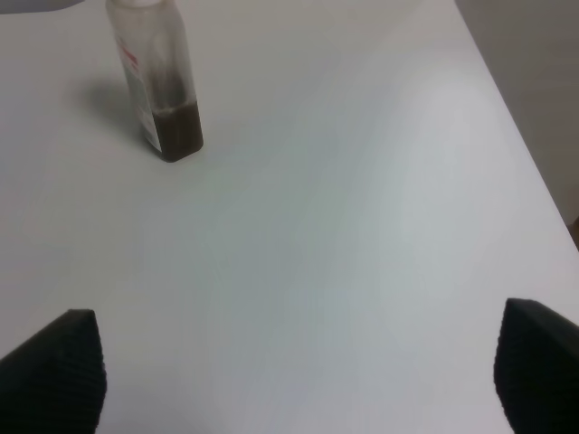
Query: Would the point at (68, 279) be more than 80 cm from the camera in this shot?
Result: No.
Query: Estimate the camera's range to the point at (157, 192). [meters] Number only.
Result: 0.447
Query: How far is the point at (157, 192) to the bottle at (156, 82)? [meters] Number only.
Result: 0.090
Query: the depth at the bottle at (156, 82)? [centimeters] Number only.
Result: 40.1
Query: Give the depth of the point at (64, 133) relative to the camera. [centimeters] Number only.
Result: 48.2
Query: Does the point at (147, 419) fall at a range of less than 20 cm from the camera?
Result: No.
